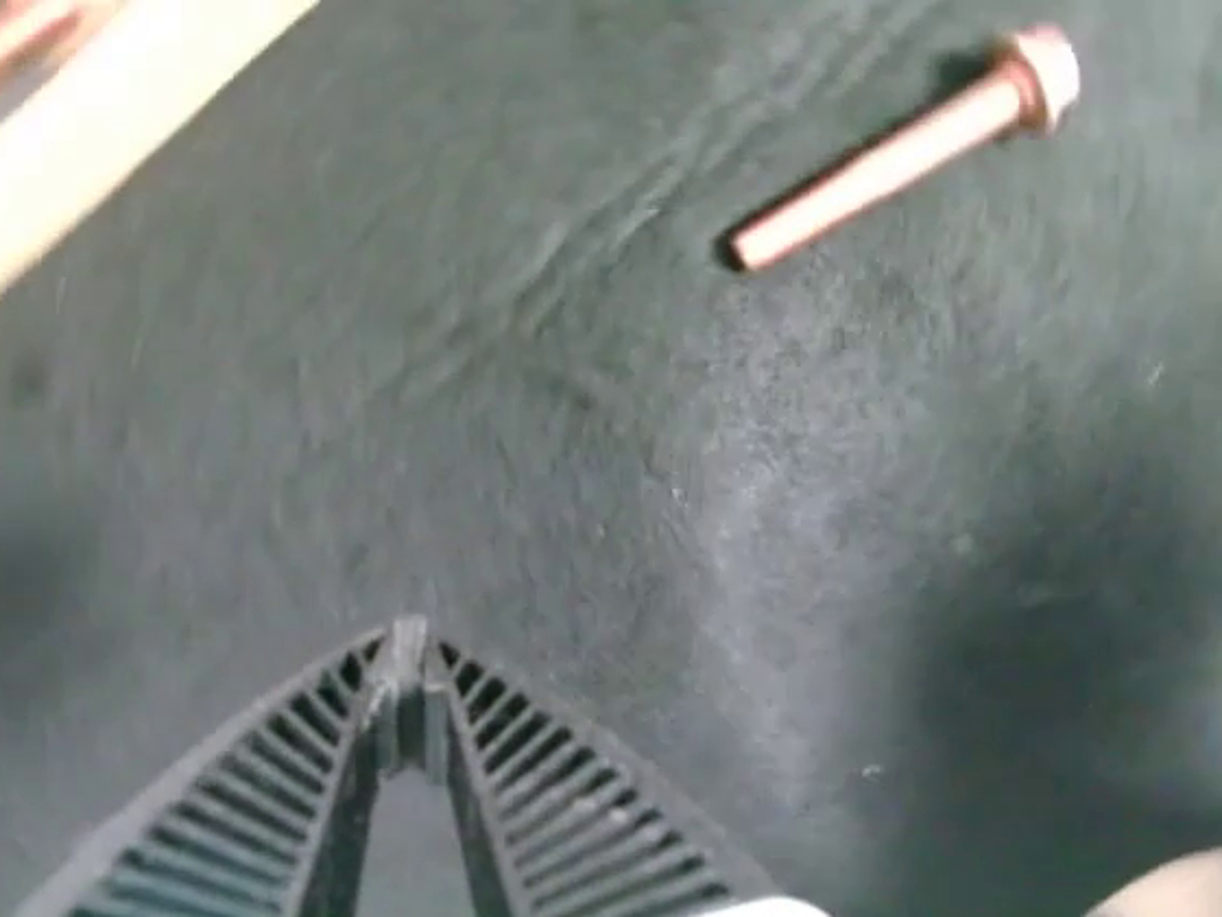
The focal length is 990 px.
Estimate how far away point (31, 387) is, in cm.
20.6
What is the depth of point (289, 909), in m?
0.083
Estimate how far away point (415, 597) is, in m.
0.212
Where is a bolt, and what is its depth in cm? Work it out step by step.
Position in the image: (902, 151)
Edge pixels: (773, 264), (1073, 52)
Span in the image = sqrt((1073 - 773)^2 + (264 - 52)^2) = 367 px
True span ≈ 7.3 cm
Distance from the camera = focal length * true span / span in the image = 990 * 7.3 / 367 = 19.7 cm
